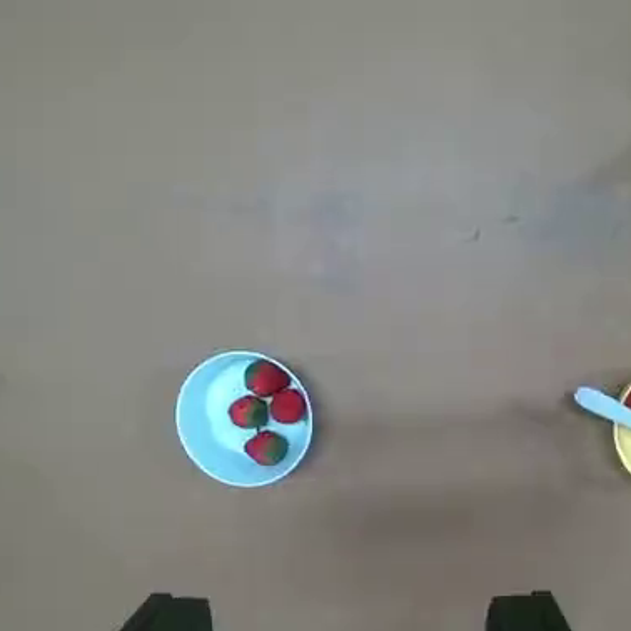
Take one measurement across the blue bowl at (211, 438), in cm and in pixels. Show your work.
True size ≈ 12.0 cm
Edge pixels: (243, 351), (243, 486)
Size in pixels = 486 − 351 = 135 px
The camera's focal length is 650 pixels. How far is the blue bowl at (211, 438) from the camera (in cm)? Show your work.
Distance from the camera = focal length × true size ÷ size in pixels = 650 × 12.0 ÷ 135 = 57.8 cm
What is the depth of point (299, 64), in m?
0.554
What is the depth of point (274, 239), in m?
0.578
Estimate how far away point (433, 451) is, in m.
0.606
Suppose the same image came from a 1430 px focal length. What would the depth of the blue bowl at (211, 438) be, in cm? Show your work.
Distance from the camera = focal length × true size ÷ size in pixels = 1430 × 12.0 ÷ 135 = 127.1 cm
